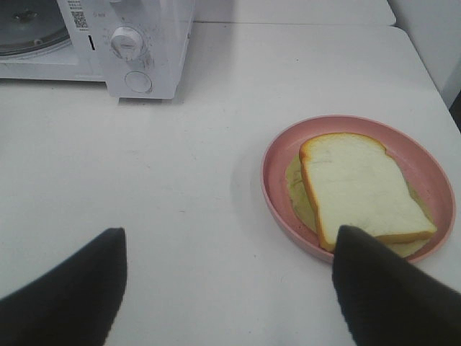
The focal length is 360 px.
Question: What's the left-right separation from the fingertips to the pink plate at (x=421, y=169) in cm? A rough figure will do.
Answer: 23 centimetres to the right.

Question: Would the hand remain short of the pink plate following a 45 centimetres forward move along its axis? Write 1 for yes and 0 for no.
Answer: 0

